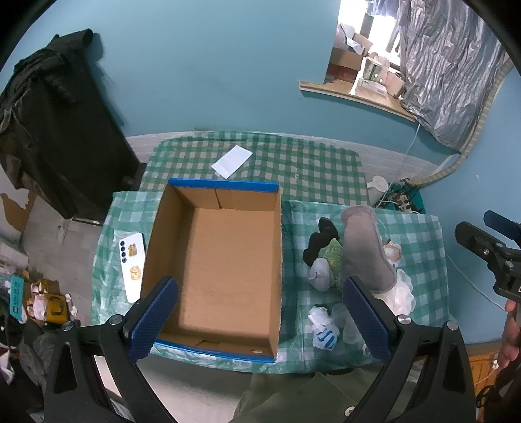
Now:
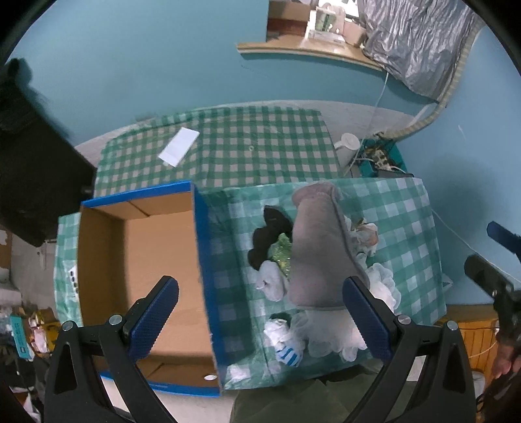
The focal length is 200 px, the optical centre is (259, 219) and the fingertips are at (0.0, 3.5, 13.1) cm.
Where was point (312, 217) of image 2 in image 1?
[359, 228]
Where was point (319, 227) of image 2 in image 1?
[364, 236]
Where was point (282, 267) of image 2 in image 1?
[331, 264]
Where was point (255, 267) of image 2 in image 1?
[308, 263]
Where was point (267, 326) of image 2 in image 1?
[312, 311]
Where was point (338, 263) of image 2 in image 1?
[378, 266]
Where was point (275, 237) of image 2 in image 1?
[326, 242]
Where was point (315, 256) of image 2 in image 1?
[361, 257]
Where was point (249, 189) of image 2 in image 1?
[308, 204]
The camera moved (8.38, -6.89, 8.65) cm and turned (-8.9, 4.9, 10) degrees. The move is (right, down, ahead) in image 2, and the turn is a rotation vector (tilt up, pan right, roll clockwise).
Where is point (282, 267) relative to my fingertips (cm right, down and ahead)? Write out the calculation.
Same point in image 1: (331, 264)
Lens distortion: small
With the camera's turn undone = (331, 264) rotated by (8.9, -4.9, -10) degrees = (315, 221)
Shift in y = 221 − 267 = -46 px
Pixels from centre = 221 − 219 = 2 px
Depth = (focal length × move down − pixels from centre × move ahead) / shift = (200 × (-6.89) − 2 × 8.65) / (-46) = (-1378 − 17.3) / (-46) = -1395.3 / (-46) = 30.3 cm
Right of the camera ≈ 3.6 cm
Down from the camera ≈ 7.6 cm
From the fingertips = (right, down, depth) − fingertips = (3.6, 7.6, 30.3) − (0.0, 3.5, 13.1) = (3.6, 4.1, 17.2) cm
Would closing now pinch that exact spot? no
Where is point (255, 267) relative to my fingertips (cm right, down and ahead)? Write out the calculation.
Same point in image 1: (308, 263)
Lens distortion: small
With the camera's turn undone = (308, 263) rotated by (8.9, -4.9, -10) degrees = (293, 224)
Shift in y = 224 − 267 = -43 px
Pixels from centre = 224 − 219 = 5 px
Depth = (focal length × move down − pixels from centre × move ahead) / shift = (200 × (-6.89) − 5 × 8.65) / (-43) = (-1378 − 43.25) / (-43) = -1421.25 / (-43) = 33.1 cm
Right of the camera ≈ -0.6 cm
Down from the camera ≈ 8.2 cm
From the fingertips = (right, down, depth) − fingertips = (-0.6, 8.2, 33.1) − (0.0, 3.5, 13.1) = (-0.6, 4.7, 20.0) cm
Would closing now pinch that exact spot? no
